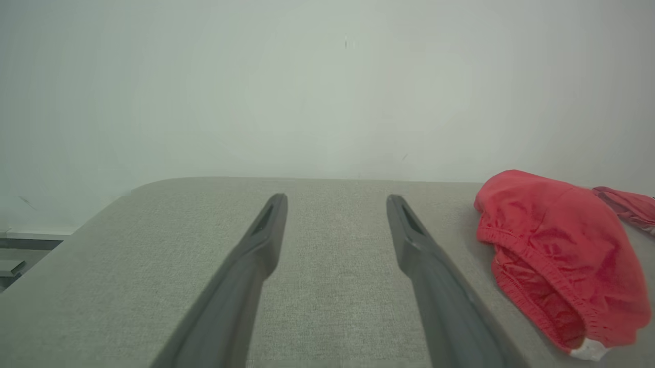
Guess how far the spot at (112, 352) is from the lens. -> About 18.6 centimeters.
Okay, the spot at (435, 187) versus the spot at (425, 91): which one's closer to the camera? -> The spot at (435, 187) is the nearer one.
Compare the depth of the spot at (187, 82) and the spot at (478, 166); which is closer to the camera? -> The spot at (187, 82) is nearer the lens.
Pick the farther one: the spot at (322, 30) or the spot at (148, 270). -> The spot at (322, 30) is more distant.
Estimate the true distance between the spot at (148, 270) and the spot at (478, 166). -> Around 76.7 centimeters.
